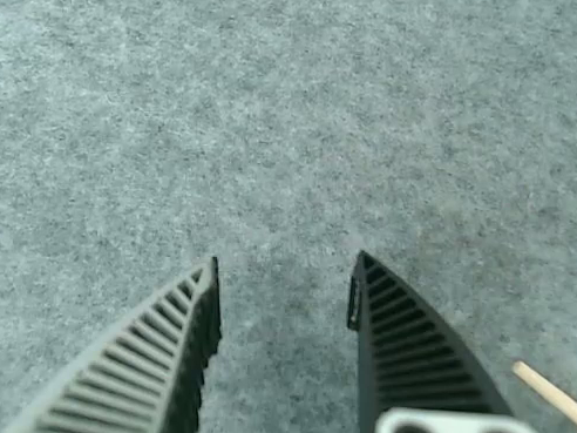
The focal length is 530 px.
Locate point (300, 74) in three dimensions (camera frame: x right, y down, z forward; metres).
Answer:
(0.005, -0.058, 0.216)

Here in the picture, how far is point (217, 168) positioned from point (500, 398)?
0.136m

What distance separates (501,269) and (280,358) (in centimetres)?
8.9

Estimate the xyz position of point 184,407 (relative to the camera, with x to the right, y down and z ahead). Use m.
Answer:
(-0.019, 0.035, 0.097)

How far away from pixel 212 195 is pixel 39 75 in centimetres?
8.2

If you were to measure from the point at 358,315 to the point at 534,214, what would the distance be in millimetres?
123

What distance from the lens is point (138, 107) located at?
0.665ft

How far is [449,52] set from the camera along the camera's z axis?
229mm

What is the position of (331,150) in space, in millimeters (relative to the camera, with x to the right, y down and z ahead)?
(17, -26, 206)

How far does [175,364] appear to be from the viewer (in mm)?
96

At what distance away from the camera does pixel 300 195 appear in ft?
0.651

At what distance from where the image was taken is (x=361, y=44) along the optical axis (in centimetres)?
22.5

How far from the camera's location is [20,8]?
210 mm

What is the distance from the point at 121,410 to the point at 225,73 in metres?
0.155

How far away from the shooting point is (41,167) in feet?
0.622

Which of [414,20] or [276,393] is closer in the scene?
[276,393]

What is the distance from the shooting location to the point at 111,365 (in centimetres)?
9.4

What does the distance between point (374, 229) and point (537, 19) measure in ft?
0.432

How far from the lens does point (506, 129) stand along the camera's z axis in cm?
21.9

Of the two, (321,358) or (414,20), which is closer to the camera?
(321,358)

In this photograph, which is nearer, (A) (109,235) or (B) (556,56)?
(A) (109,235)
